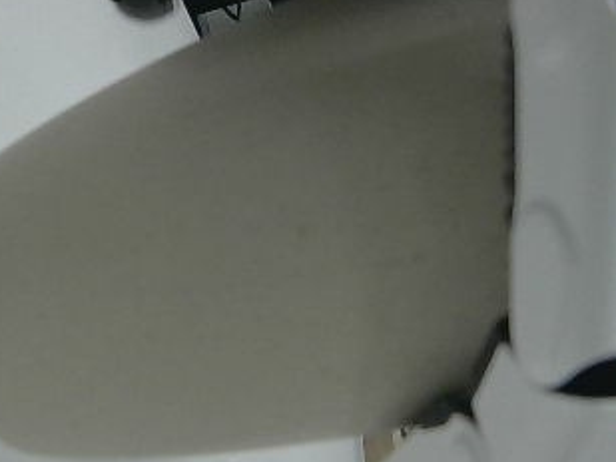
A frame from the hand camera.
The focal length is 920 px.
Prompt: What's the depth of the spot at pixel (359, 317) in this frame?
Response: Approximately 4.3 in

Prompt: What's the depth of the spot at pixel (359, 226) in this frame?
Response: Approximately 4.1 in

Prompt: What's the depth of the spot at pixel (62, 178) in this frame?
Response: Approximately 4.8 in

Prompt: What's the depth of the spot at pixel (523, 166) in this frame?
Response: Approximately 3.4 in

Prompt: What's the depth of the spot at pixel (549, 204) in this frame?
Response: Approximately 3.3 in

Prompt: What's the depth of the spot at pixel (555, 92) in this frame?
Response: Approximately 3.1 in

